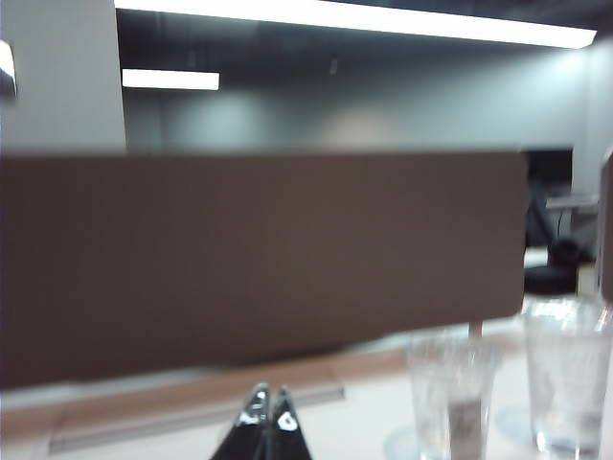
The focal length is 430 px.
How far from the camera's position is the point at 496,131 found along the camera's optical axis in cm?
366.4

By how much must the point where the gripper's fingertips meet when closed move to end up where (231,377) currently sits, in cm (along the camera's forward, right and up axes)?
(58.6, -12.1, -19.0)

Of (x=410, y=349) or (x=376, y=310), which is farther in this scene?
(x=376, y=310)

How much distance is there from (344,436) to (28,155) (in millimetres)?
525

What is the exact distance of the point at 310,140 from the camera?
3839 mm

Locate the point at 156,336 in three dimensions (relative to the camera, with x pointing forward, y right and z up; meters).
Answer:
(0.640, -0.232, -0.155)

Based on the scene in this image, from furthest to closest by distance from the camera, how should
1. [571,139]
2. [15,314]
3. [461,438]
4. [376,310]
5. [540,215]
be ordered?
[571,139] → [540,215] → [376,310] → [15,314] → [461,438]

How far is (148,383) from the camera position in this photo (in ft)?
2.21

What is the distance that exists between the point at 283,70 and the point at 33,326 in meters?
3.57

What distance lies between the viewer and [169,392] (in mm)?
640

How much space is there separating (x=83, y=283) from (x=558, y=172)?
3.56m

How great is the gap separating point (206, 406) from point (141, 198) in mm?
299

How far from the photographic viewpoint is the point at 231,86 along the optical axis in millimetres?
3858

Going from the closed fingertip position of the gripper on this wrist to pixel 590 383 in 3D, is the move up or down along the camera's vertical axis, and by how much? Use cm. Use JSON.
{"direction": "down", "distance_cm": 11.7}

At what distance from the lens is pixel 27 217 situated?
56.6cm

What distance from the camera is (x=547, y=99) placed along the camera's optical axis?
3.60 m

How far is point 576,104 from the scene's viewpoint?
11.716 ft

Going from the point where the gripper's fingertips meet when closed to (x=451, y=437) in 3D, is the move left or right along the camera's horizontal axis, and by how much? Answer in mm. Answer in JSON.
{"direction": "right", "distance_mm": 141}

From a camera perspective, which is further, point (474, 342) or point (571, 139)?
point (571, 139)

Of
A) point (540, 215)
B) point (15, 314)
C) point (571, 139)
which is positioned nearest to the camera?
point (15, 314)

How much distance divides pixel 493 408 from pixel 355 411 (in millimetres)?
178

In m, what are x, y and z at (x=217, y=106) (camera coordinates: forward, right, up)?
(3.878, -0.861, 1.106)

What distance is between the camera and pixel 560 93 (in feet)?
11.75

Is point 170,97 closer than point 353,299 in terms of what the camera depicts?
No

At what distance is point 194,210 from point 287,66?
3.48 metres

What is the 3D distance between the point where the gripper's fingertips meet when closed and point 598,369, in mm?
468

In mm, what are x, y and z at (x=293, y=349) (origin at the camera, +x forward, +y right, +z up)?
(712, -34, -194)
